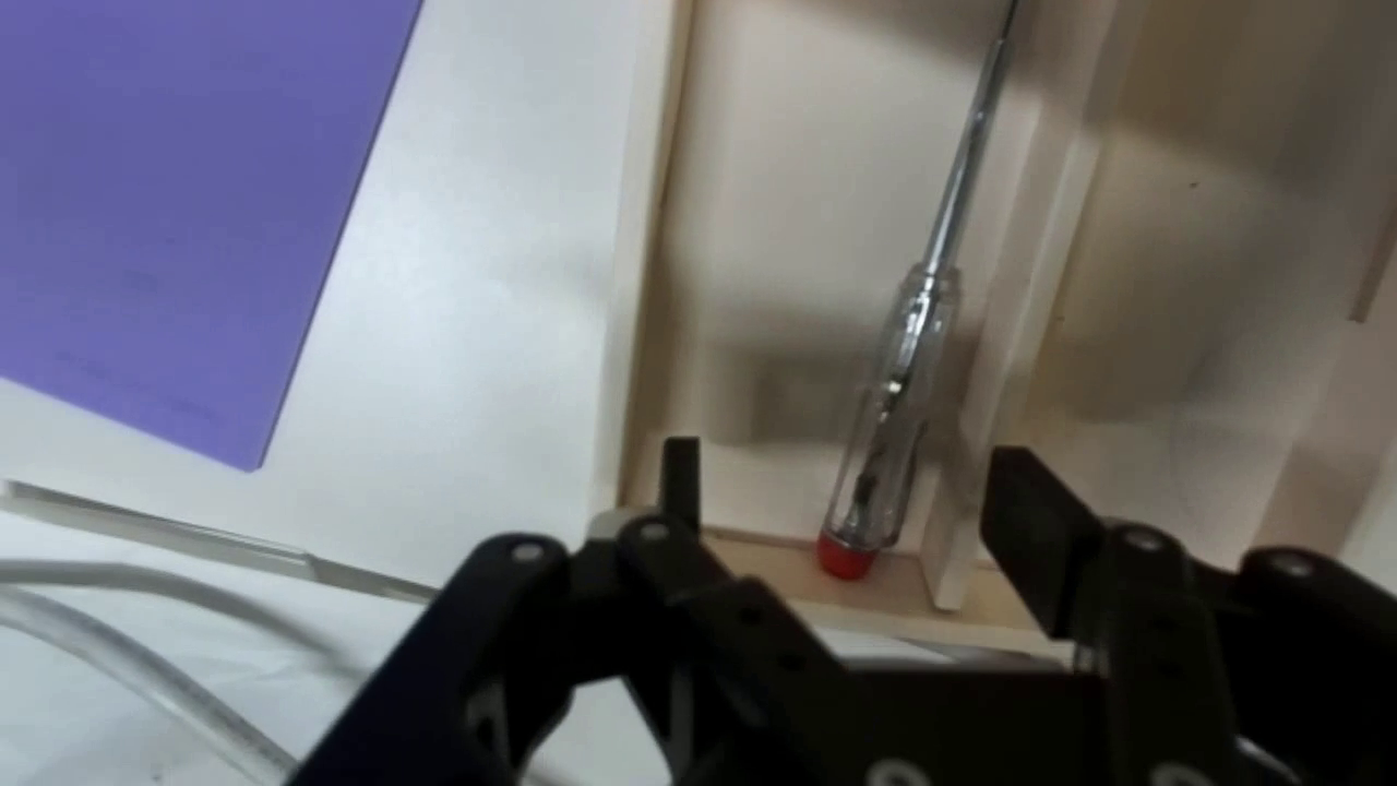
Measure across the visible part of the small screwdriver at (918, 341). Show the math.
True span ≈ 13.0 cm
Opposite edges: (845, 579), (1007, 55)
Apparent span = √((1007 − 845)² + (579 − 55)²) = 548 px
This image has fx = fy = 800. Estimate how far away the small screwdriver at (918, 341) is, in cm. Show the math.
Distance from the camera = focal length × true span ÷ apparent span = 800 × 13.0 ÷ 548 = 19.0 cm
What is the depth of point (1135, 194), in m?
0.188
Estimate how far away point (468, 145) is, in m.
0.180
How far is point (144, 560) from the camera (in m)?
0.205
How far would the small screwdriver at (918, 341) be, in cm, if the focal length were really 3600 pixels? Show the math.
Distance from the camera = focal length × true span ÷ apparent span = 3600 × 13.0 ÷ 548 = 85.4 cm
